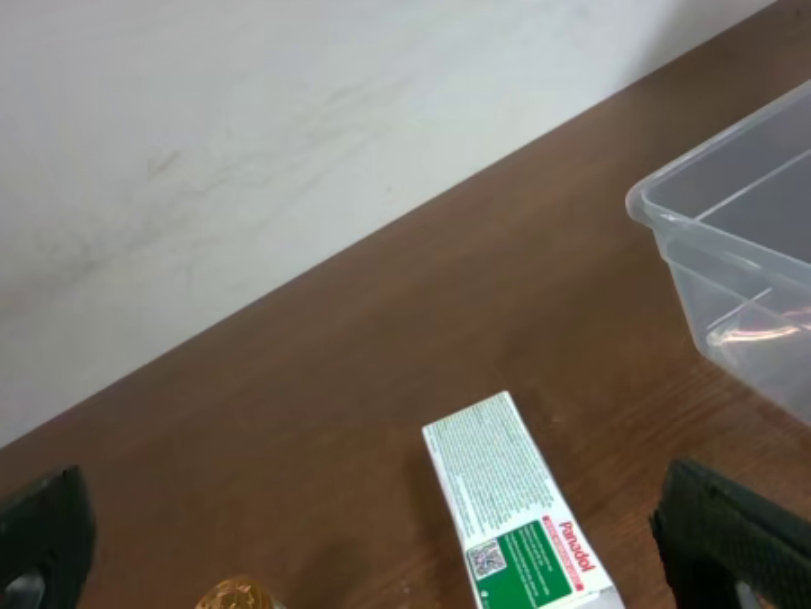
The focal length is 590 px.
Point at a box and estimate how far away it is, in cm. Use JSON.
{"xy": [536, 570], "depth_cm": 22.6}
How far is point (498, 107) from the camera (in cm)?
62.2
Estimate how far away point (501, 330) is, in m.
0.40
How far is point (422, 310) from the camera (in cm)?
47.1
